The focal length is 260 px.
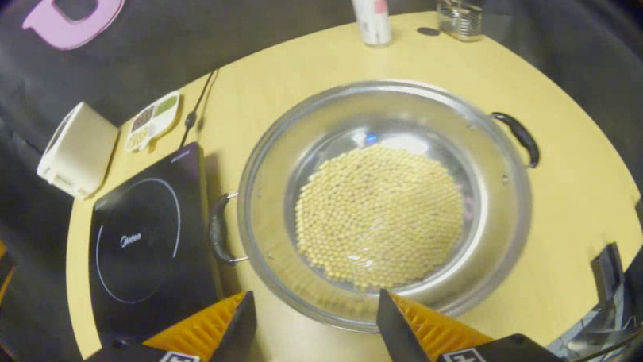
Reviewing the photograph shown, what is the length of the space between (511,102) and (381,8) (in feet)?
0.954

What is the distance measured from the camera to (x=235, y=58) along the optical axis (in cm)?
54.7

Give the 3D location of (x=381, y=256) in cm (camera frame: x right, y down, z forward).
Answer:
(6.2, 8.7, 24.4)

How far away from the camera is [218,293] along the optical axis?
0.222 metres

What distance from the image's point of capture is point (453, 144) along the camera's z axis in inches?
10.46

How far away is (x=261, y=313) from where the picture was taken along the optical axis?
240 millimetres

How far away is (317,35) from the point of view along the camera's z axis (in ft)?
1.758

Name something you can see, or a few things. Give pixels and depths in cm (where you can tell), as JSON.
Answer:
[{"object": "pot", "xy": [384, 201], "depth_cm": 27.5}, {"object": "induction cooktop", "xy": [142, 244], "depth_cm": 26.1}, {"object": "near-cooktop handle", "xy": [217, 230]}, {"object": "yellow desk", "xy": [566, 213]}]

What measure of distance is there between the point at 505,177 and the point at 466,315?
0.161 metres

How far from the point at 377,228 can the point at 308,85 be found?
0.310 m

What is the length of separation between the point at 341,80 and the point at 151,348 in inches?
17.91

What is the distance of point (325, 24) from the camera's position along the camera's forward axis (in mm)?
530

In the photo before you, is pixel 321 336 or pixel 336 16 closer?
pixel 321 336

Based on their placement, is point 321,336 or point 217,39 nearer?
point 321,336

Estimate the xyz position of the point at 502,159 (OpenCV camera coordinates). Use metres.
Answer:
(0.184, -0.027, 0.212)

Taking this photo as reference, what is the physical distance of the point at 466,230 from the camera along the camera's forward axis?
23.1 centimetres

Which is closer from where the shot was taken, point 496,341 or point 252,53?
point 496,341

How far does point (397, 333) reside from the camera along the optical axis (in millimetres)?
101
